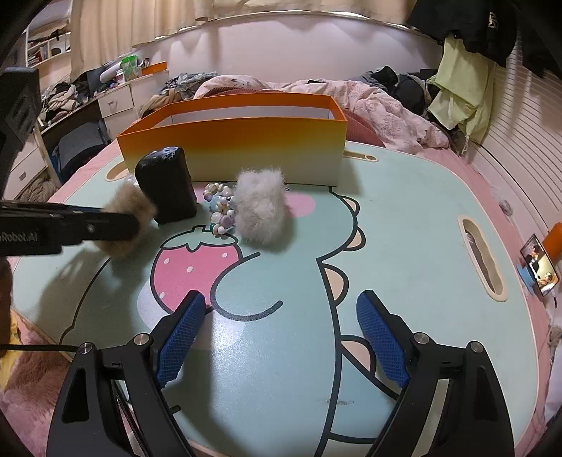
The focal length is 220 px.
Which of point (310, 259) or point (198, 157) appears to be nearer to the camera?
point (310, 259)

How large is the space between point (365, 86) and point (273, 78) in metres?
0.830

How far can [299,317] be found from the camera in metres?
0.112

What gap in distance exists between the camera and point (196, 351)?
0.318 ft

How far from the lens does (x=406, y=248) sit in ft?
0.474

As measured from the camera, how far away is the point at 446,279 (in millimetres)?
122

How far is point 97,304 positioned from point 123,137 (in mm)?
162

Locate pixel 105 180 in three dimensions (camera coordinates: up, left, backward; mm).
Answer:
(74, 257, -240)

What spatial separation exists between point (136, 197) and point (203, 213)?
5.9 centimetres

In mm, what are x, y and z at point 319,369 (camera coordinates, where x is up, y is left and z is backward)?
(-69, -19, -90)

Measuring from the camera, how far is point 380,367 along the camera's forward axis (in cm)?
8.7

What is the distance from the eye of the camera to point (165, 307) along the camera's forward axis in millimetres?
112

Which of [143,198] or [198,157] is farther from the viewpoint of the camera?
[198,157]

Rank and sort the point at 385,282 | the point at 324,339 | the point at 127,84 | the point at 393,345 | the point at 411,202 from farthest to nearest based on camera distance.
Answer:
the point at 127,84, the point at 411,202, the point at 385,282, the point at 324,339, the point at 393,345

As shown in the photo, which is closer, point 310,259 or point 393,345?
point 393,345

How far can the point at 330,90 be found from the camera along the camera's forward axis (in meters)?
0.512

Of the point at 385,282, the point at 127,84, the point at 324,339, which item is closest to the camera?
the point at 324,339

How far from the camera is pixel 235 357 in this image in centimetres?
9.6

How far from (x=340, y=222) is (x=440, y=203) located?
0.411 ft

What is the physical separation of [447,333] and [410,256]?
63mm

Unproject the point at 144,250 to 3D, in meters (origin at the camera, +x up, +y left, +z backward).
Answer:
(-0.016, 0.105, -0.145)

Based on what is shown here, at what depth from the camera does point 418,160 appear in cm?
25.4

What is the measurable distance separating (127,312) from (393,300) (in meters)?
0.167
